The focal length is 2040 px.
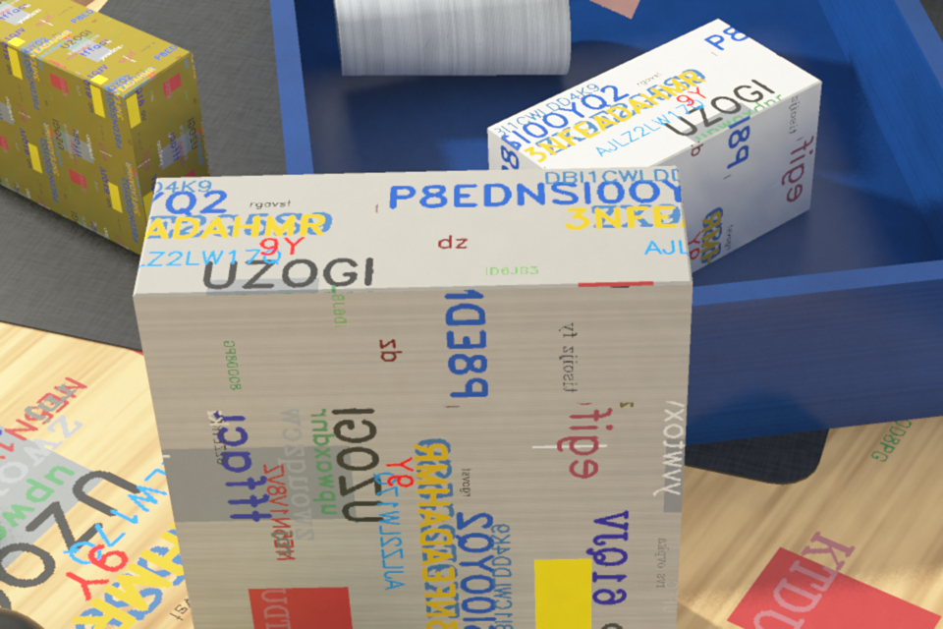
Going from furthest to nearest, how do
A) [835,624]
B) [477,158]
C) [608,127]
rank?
[477,158]
[608,127]
[835,624]

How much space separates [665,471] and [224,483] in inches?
5.59

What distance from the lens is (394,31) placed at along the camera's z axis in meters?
0.994

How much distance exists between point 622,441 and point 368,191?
0.369 feet

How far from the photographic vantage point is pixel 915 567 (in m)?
0.783

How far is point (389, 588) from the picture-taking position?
2.264 feet

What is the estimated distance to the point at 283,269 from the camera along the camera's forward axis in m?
0.613

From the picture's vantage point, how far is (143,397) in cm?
87.2

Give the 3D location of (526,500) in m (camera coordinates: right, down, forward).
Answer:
(0.018, 0.061, 0.662)

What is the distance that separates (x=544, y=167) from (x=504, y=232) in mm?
240

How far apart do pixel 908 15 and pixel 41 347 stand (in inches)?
16.60

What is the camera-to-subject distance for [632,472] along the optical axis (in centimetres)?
65.3

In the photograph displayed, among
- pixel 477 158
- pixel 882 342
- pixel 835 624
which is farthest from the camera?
pixel 477 158

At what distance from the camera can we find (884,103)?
0.984 m

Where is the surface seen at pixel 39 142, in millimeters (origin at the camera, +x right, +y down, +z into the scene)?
(-200, -80, 944)

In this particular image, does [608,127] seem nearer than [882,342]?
No

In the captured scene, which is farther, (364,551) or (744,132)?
(744,132)

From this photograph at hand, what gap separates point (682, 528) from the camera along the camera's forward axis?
2.635 ft

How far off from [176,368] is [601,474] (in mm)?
140

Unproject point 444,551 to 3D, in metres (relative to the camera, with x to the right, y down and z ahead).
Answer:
(-0.009, 0.079, 0.678)

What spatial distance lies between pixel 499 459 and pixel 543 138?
0.842ft

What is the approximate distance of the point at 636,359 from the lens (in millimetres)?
622
